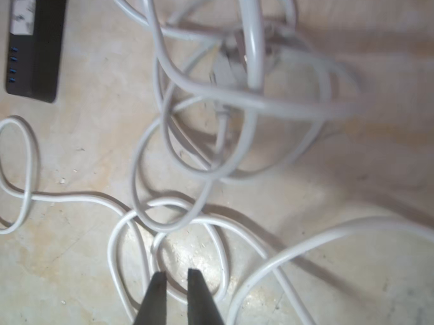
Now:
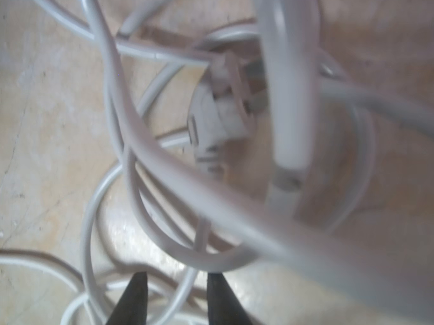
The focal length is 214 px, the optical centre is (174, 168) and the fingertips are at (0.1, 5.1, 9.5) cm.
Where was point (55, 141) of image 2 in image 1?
[111, 106]
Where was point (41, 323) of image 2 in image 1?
[90, 250]
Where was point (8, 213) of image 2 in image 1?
[69, 163]
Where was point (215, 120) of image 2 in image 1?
[228, 70]
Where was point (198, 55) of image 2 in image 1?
[217, 34]
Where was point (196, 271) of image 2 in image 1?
[210, 184]
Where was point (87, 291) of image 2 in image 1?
[131, 212]
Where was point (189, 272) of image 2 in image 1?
[205, 186]
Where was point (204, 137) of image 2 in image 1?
[221, 84]
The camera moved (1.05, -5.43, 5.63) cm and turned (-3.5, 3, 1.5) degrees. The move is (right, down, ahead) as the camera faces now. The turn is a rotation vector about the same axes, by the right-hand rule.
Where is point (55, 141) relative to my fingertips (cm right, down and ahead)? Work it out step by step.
Match in image 1: (111, 106)
Lens distortion: small, but non-square pixels can throw off triangulation
Depth by eye ≈ 16.6 cm
Right of the camera ≈ -9.3 cm
Down from the camera ≈ -1.9 cm
From the fingertips = (right, down, depth) − fingertips = (-9.3, -1.9, 16.6) − (0.1, 5.1, 9.5) = (-9.4, -7.0, 7.1) cm
Between the fingers? no
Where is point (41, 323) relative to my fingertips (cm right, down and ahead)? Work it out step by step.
Match in image 1: (90, 250)
Lens distortion: small
Without the rotation = (90, 250) rotated by (3.5, -3, -1.5) degrees = (81, 239)
Disparity in y = 239 − 323 = -84 px
Pixels from centre = 239 − 168 = 71 px
Depth = (focal length × move down − pixels from centre × move ahead) ÷ disparity = (214 × (-5.43) − 71 × 5.63) ÷ (-84) = (-1162.02 − 399.73) ÷ (-84) = -1561.75 ÷ (-84) = 18.6 cm
Right of the camera ≈ -11.6 cm
Down from the camera ≈ 12.6 cm
From the fingertips = (right, down, depth) − fingertips = (-11.6, 12.6, 18.6) − (0.1, 5.1, 9.5) = (-11.7, 7.5, 9.1) cm
Between the fingers? no
